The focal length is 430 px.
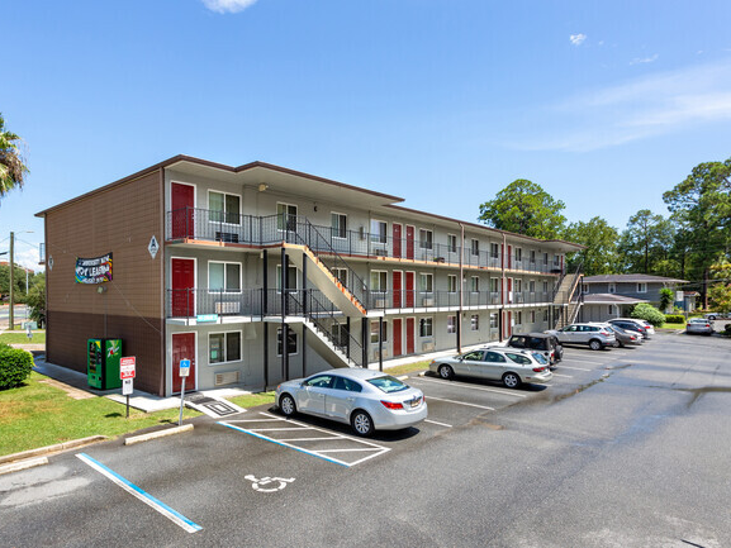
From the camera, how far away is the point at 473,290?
31.0 metres

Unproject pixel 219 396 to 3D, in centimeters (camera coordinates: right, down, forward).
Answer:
(-511, 431, 1517)

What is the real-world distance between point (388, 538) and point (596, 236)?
220 ft

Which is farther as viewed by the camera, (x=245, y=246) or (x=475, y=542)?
(x=245, y=246)

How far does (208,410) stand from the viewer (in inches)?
534

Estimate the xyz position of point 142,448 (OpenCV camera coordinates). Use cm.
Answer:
(-527, 413, 1021)

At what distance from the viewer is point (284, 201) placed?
18989mm

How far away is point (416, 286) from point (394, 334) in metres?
3.65

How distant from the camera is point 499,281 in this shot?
3424 centimetres

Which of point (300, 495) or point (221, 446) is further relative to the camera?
point (221, 446)

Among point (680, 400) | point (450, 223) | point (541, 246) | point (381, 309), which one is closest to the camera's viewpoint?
point (680, 400)

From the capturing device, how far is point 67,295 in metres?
21.5

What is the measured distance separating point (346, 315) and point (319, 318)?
1.18 metres

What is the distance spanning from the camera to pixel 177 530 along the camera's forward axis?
21.3 ft

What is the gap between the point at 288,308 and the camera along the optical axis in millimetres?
17337

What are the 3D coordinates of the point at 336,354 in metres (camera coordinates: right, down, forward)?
(-1.18, 3.27, 17.48)

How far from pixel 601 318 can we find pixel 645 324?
1267 cm

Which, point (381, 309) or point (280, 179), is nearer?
point (280, 179)

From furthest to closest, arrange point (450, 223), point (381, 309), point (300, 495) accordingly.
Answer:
point (450, 223) > point (381, 309) > point (300, 495)

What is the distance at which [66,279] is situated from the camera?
21.6 m

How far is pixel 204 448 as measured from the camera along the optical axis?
10.2m

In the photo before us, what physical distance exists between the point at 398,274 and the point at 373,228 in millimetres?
3382

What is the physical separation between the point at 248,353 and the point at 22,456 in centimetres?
874
